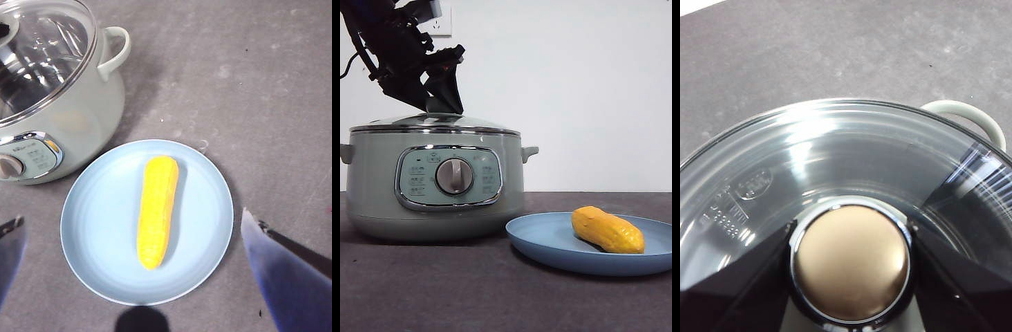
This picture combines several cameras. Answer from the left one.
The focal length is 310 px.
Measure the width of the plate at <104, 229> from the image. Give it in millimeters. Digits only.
198

